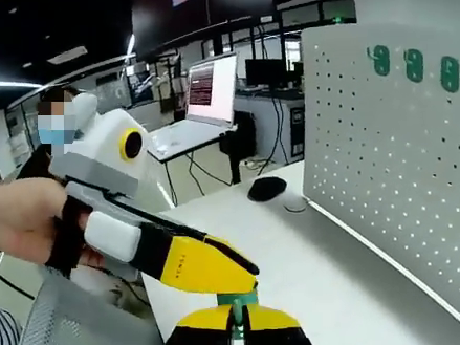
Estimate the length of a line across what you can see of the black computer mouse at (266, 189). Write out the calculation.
True size ≈ 8.6 cm
Edge pixels: (250, 189), (285, 189)
Apparent size = 285 - 250 = 35 px
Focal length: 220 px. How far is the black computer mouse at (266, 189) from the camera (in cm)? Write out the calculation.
Distance from the camera = focal length × true size / apparent size = 220 × 8.6 / 35 = 54.1 cm
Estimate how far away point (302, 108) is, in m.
2.169
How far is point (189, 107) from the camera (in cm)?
85.6
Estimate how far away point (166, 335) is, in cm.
26.3
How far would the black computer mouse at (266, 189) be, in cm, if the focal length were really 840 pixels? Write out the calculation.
Distance from the camera = focal length × true size / apparent size = 840 × 8.6 / 35 = 206.4 cm
